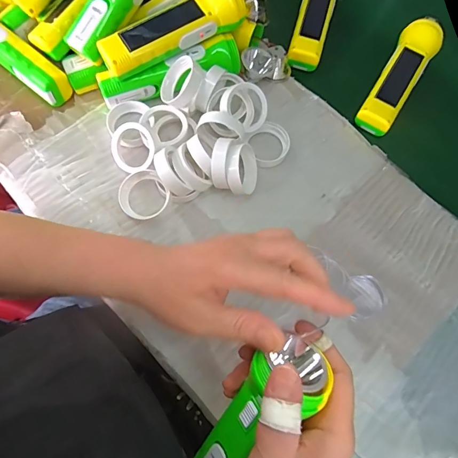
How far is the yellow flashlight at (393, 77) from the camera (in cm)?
44.8
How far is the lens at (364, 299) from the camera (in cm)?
38.1
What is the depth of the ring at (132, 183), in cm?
39.7
